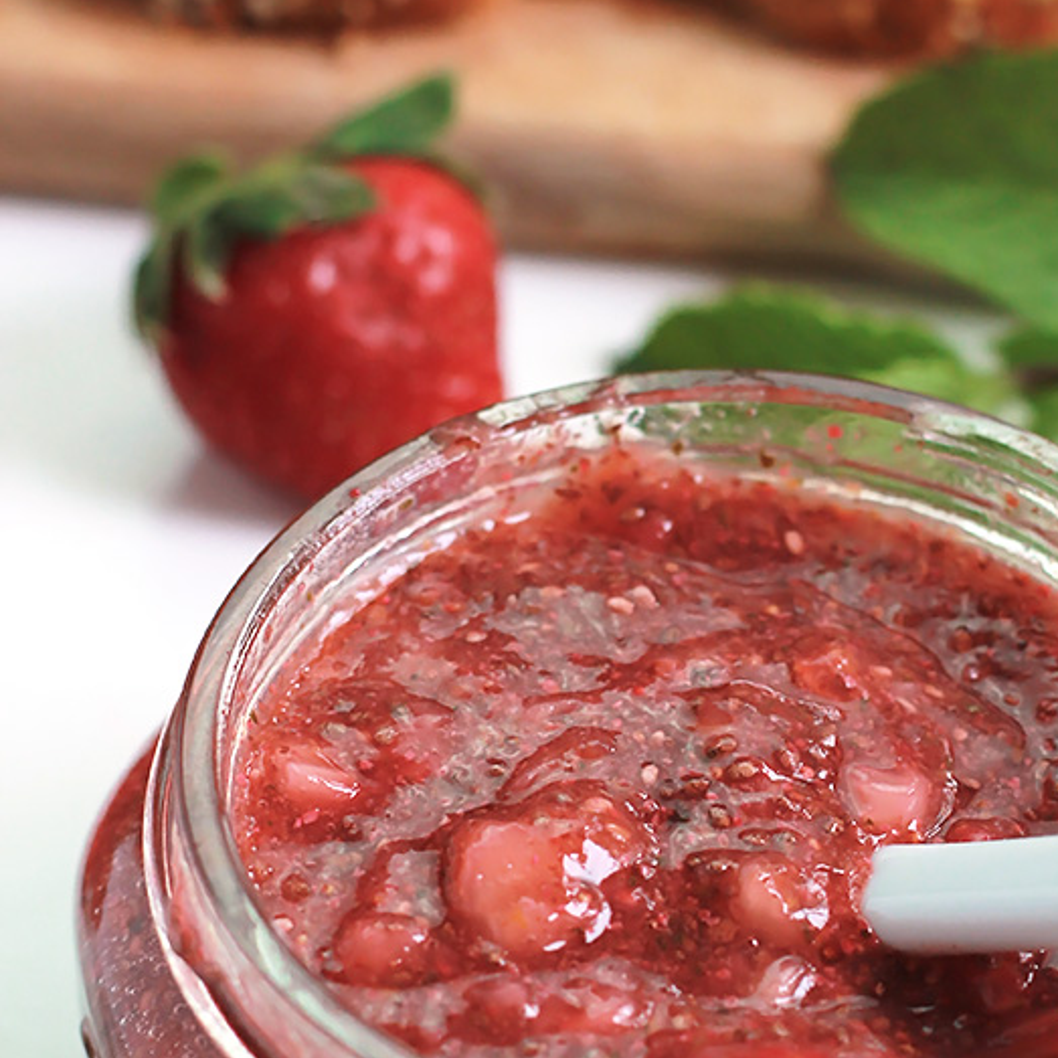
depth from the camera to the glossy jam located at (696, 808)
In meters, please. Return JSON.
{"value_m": 0.291}
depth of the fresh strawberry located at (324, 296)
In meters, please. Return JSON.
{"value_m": 0.381}
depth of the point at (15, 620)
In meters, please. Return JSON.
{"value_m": 0.382}
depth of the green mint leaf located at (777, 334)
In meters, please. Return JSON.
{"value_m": 0.385}
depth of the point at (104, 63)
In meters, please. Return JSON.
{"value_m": 0.434}
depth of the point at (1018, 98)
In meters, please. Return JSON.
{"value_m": 0.407}
